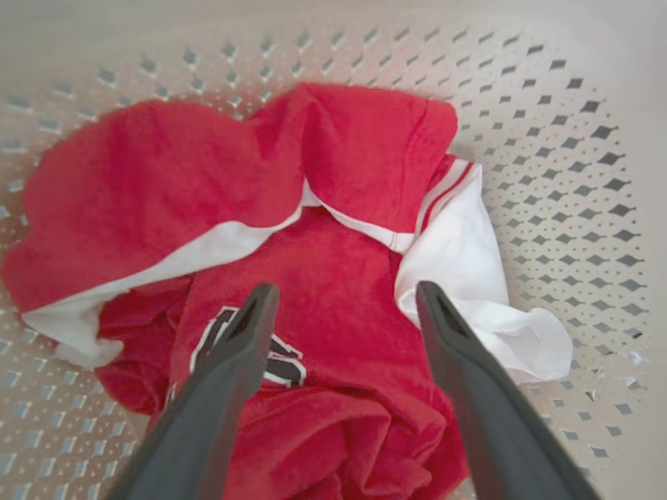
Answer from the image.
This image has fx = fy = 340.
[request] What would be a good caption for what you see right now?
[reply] A gripper reaches toward a crumpled red and white garment in a perforated container.
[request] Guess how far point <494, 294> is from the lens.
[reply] 18.7 cm.
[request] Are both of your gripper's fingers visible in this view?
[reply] Yes, both fingers can be seen near the bottom of the view.
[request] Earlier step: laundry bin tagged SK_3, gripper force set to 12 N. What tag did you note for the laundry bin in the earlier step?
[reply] SK_3
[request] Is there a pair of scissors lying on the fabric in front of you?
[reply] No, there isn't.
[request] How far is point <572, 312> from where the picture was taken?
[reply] 18.2 cm.
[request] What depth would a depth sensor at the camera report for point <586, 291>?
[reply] 17.3 cm.
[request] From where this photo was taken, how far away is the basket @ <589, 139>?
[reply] 14.8 cm.
